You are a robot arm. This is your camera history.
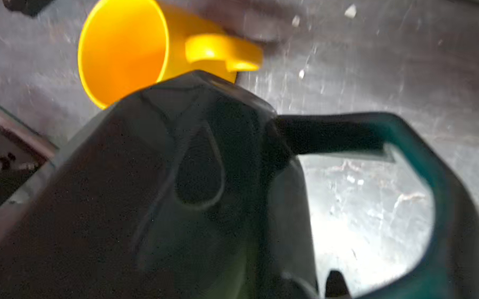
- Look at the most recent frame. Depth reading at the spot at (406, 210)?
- About 258 millimetres.
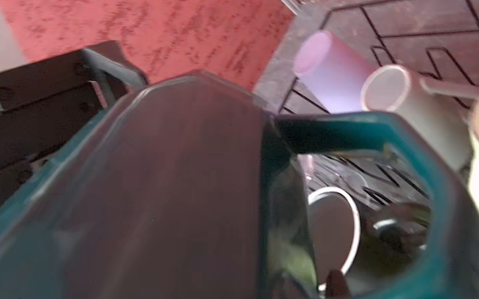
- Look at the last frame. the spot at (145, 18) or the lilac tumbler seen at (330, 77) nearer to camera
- The lilac tumbler seen at (330, 77).
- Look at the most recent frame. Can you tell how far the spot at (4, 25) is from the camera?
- About 233 millimetres.
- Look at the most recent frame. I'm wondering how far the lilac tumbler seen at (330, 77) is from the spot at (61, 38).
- About 545 millimetres.
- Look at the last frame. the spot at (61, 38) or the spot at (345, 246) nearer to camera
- The spot at (345, 246).
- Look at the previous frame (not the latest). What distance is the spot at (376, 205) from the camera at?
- About 270 millimetres.
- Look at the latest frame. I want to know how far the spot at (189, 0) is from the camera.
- About 776 millimetres.
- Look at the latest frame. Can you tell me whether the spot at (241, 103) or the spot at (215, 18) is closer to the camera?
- The spot at (241, 103).
